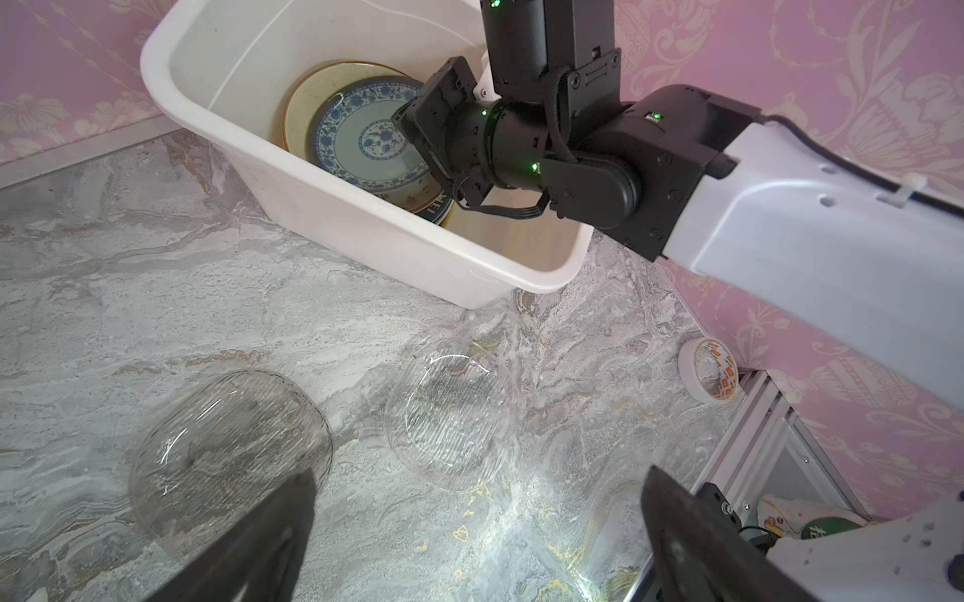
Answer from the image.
How much up or down, in tool terms, separates the jaws' aim from the white plastic bin at pixel [229, 53]?
up 0.128m
Where does the white plastic bin at pixel [229, 53] sit, left or right, with respect to the gripper?
left
Distance from the jaw tips to the white plastic bin at pixel [229, 53] along the approach axis?
0.257m
